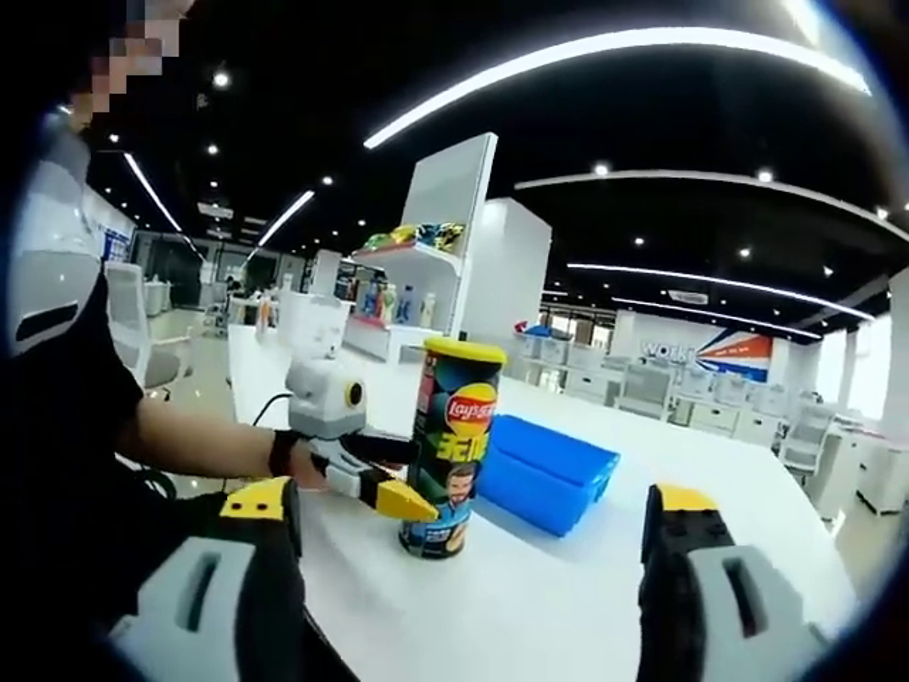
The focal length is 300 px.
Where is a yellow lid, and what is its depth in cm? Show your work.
Position in the image: (441, 344)
Opposite edges: (425, 342), (506, 357)
Span in the image = √((506 - 425)² + (357 - 342)²) = 82 px
True span ≈ 6.3 cm
Distance = focal length · true span / span in the image = 300 · 6.3 / 82 = 23.0 cm
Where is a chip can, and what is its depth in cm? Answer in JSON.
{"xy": [459, 380], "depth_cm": 21.8}
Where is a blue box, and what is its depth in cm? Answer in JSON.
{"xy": [541, 475], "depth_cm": 30.8}
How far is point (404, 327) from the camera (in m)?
1.260
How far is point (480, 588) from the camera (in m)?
0.198
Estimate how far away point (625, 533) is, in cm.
29.0
